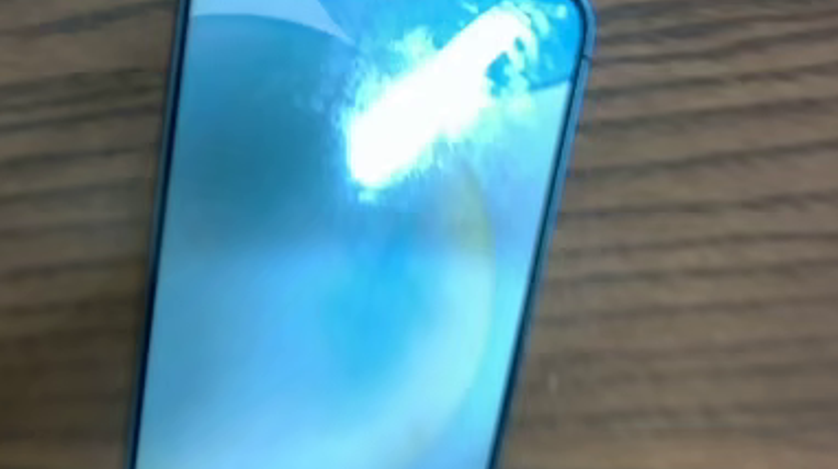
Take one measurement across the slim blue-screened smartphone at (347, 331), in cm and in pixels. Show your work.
True size ≈ 7.3 cm
Edge pixels: (150, 304), (517, 355)
Apparent size = √((517 − 150)² + (355 − 304)²) = 371 px
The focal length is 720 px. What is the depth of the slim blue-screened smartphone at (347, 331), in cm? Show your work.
Depth = focal length × true size / apparent size = 720 × 7.3 / 371 = 14.2 cm
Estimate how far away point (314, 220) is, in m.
0.134
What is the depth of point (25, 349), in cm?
14.5
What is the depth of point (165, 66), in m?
0.135
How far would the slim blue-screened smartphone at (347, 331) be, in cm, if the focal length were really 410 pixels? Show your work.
Depth = focal length × true size / apparent size = 410 × 7.3 / 371 = 8.1 cm
